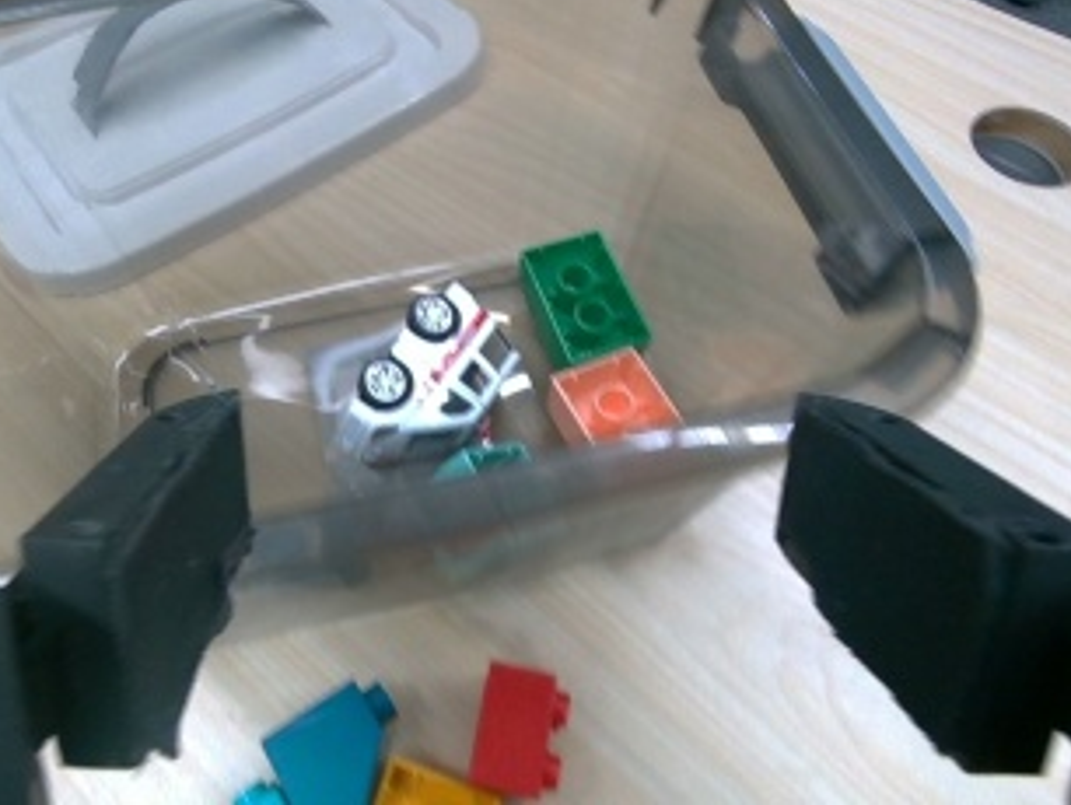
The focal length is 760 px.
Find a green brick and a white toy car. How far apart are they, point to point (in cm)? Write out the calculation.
Green brick: at (586, 295), depth ≈ 27.5 cm
White toy car: at (428, 379), depth ≈ 23.8 cm
Offset in the image plane ≈ 6.4 cm
Depth offset = 27.5 - 23.8 = 3.7 cm
Total distance = sqrt(offset in the image plane^2 + depth offset^2) = sqrt(6.4^2 + 3.7^2) = 7.4 cm
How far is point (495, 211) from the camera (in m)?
0.325
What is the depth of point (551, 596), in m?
0.247
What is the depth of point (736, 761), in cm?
22.3
